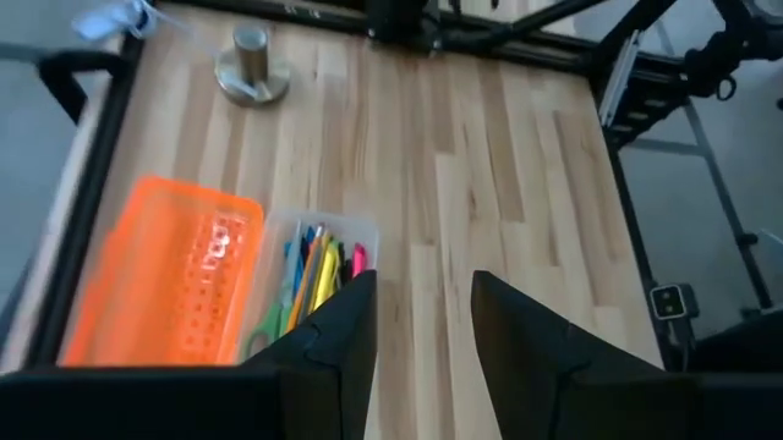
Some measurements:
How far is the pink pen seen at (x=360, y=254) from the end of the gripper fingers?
Close to 37.5 cm.
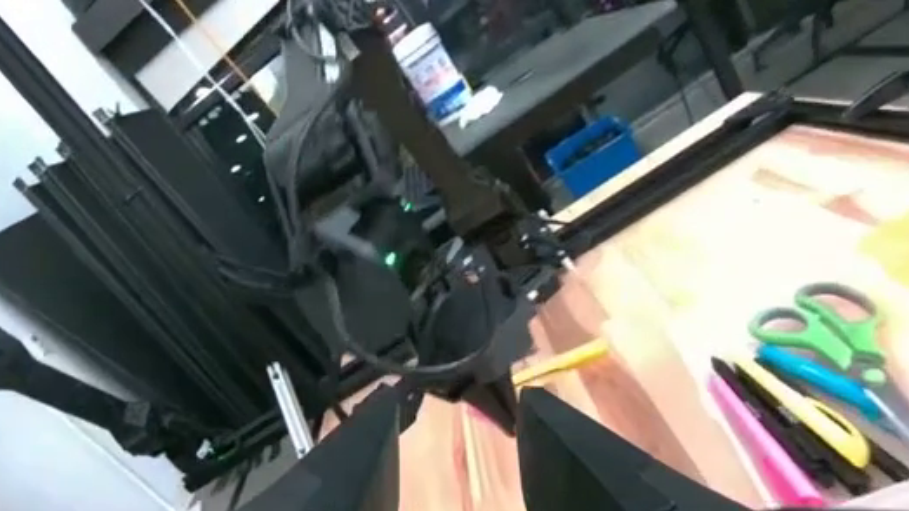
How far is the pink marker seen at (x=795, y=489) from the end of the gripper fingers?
Close to 31.0 cm.
